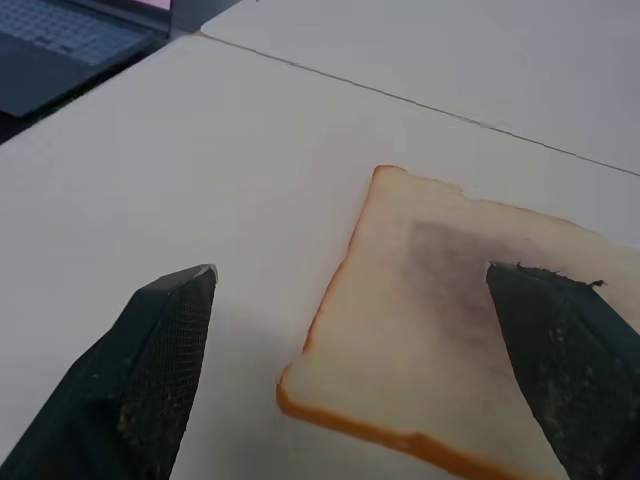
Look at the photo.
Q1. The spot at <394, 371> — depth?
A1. 12.0 centimetres

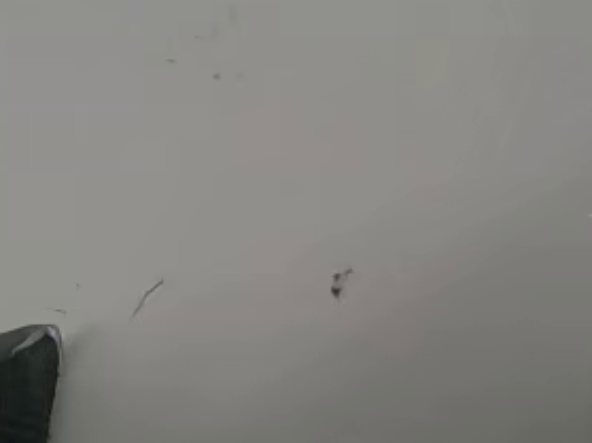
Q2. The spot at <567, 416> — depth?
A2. 10.1 centimetres

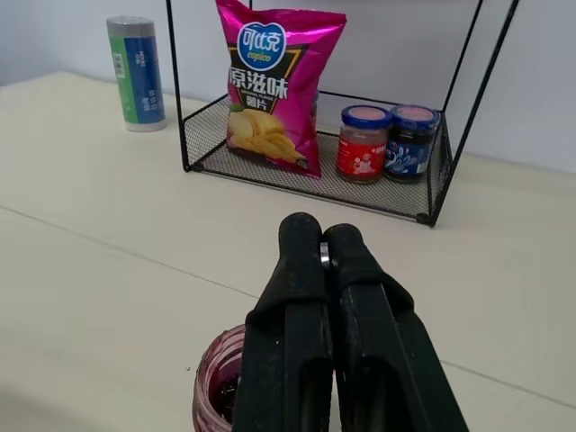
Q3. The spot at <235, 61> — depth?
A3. 37.7 centimetres

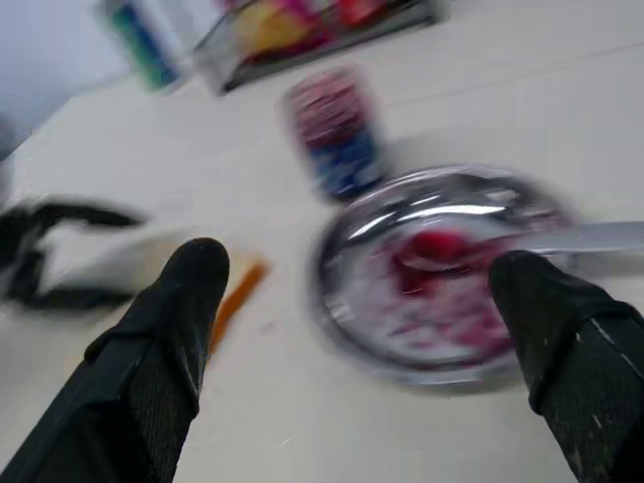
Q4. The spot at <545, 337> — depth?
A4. 7.6 centimetres

